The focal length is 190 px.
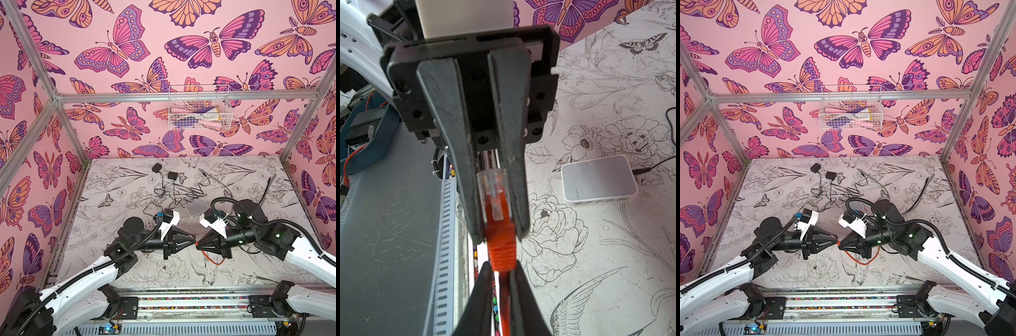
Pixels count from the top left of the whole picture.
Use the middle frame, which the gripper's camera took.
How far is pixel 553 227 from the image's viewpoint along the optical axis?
325 millimetres

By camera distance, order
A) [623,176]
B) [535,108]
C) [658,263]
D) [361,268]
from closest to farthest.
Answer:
[535,108] → [658,263] → [623,176] → [361,268]

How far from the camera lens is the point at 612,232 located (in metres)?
0.292

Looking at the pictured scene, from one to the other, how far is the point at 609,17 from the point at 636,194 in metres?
0.561

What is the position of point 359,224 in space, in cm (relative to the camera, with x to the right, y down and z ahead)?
(-40.9, 14.5, 50.6)

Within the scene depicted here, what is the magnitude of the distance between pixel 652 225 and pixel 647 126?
6.59 inches

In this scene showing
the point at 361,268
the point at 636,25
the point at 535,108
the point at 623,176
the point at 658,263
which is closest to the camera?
the point at 535,108

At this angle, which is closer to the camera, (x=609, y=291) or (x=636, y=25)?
(x=609, y=291)

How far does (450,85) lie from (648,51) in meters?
0.529

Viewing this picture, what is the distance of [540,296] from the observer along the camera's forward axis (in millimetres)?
284

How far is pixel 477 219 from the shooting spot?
7.2 cm

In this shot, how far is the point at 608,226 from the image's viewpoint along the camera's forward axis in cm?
29.7

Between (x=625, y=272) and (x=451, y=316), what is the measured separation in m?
0.271

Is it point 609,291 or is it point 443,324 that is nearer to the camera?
point 609,291

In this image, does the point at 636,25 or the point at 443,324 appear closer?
the point at 443,324

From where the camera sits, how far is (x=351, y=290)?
1.340ft

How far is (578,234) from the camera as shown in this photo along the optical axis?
12.05 inches

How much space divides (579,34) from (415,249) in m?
0.734

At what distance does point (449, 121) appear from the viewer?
3.09 inches

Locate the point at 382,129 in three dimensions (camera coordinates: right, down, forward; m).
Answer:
(-0.418, -0.119, 0.612)

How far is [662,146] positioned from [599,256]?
0.657ft

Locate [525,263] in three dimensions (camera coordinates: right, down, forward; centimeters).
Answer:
(2.7, 14.4, 31.3)

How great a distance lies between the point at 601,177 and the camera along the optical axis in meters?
0.314
